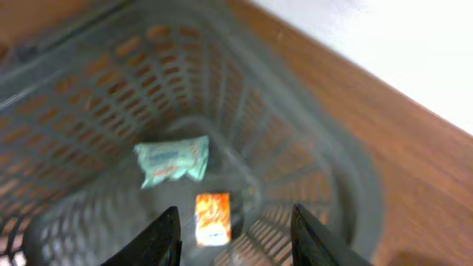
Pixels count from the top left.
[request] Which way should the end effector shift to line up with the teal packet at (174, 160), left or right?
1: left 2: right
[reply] 1
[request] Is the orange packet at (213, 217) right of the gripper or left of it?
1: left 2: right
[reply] 1
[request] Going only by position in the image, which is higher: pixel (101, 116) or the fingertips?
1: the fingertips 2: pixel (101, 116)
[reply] 2
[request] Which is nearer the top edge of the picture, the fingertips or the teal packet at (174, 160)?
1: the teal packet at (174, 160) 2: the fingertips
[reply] 1
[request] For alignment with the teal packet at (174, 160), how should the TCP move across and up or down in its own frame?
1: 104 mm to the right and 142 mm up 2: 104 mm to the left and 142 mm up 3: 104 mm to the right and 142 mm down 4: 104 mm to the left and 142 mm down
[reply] 4
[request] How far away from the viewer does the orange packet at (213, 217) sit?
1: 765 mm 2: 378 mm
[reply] 2
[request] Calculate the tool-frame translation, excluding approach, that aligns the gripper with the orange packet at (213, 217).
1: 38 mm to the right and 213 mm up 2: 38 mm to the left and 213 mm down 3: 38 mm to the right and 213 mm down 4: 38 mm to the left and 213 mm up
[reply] 2
